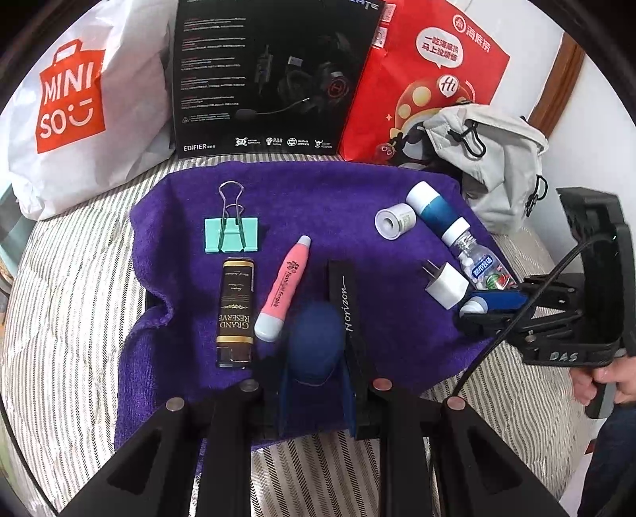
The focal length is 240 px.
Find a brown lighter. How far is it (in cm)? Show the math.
Pixel: (235, 310)
Edge pixels: (218, 313), (253, 313)
Size in pixels = 253 - 218 = 35 px
True size ≈ 2.2 cm
Distance = focal length × true size / size in pixels = 240 × 2.2 / 35 = 15.1 cm
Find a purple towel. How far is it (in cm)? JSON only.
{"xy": [358, 191], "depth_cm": 24.4}
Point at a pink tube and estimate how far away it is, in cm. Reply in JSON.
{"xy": [284, 290], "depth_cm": 16.1}
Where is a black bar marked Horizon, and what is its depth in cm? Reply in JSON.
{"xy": [346, 298], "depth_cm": 16.8}
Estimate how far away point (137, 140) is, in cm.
17.4
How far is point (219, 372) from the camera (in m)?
0.133
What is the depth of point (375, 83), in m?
0.210
